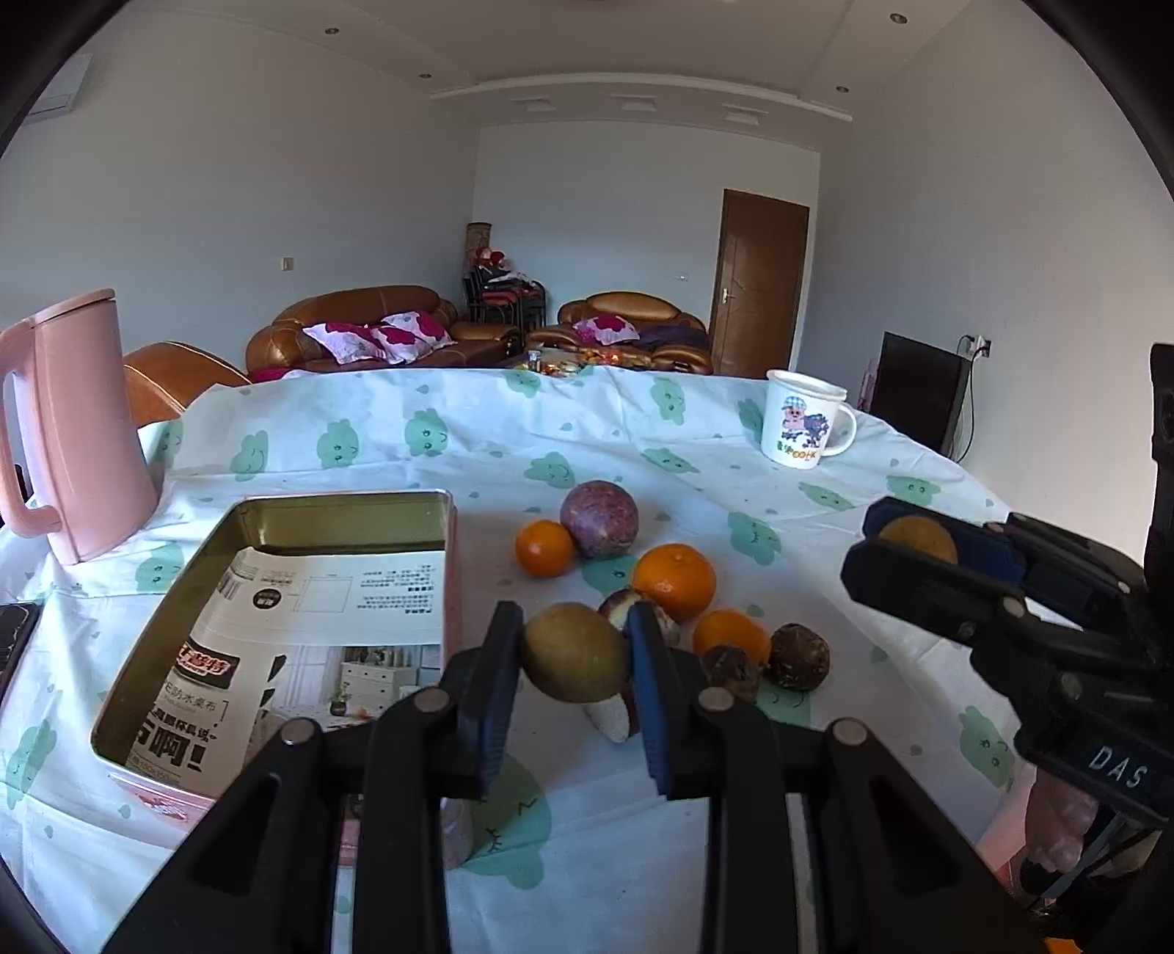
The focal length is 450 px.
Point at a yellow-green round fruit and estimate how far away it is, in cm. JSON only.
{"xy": [575, 652], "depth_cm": 10.0}
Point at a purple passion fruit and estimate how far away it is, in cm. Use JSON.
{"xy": [599, 518], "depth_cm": 26.9}
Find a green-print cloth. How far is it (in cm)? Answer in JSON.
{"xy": [439, 441], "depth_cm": 42.8}
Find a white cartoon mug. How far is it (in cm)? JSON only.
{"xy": [800, 428], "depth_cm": 44.9}
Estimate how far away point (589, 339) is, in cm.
348.7
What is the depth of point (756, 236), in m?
3.596
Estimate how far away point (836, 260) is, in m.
2.889
